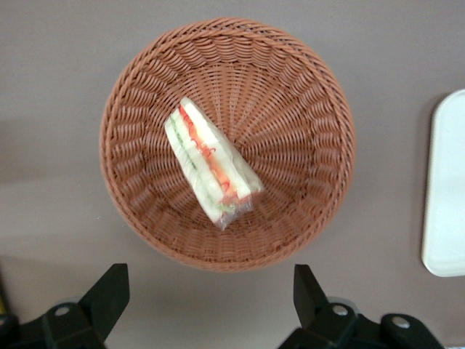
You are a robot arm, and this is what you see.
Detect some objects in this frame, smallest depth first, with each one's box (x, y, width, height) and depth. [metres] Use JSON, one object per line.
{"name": "wrapped sandwich", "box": [164, 97, 100, 133], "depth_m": 0.264}
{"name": "brown wicker basket", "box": [100, 18, 255, 253], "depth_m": 0.346}
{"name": "white plastic tray", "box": [422, 89, 43, 187], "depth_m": 0.413}

